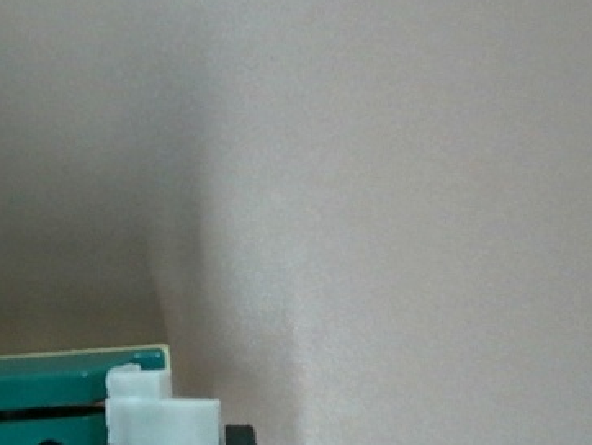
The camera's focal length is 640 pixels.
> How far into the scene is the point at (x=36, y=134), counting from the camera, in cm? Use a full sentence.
The estimated depth of the point at (x=36, y=134) from the camera is 19.7 cm.
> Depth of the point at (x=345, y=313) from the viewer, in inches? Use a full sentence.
The distance between the lens and the point at (x=345, y=313) is 8.3 in.
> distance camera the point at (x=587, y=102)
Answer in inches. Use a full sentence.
The range from the camera to the point at (x=587, y=102) is 9.3 in.
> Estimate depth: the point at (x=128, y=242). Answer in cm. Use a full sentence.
From where the picture was taken, the point at (x=128, y=242) is about 19.9 cm away.
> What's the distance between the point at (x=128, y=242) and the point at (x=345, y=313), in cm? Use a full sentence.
Between the point at (x=128, y=242) and the point at (x=345, y=313), the distance is 7.5 cm.
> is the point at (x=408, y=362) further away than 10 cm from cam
yes
